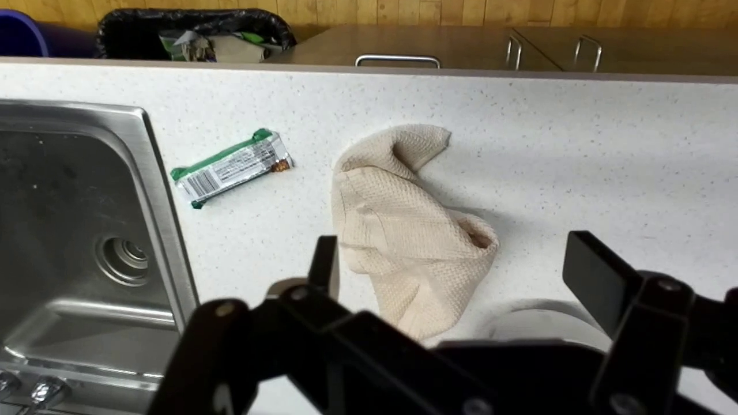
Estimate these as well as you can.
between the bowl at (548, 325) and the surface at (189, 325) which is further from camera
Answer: The bowl at (548, 325), it's more distant.
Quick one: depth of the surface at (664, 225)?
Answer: The camera is 43.3 centimetres from the surface at (664, 225).
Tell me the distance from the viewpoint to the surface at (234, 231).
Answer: Roughly 51.0 centimetres from the viewpoint.
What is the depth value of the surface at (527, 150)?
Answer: Close to 41.6 centimetres.
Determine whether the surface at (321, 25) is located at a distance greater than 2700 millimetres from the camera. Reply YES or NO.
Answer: NO.
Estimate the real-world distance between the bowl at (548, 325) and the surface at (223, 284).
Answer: Somewhere around 40.2 centimetres.
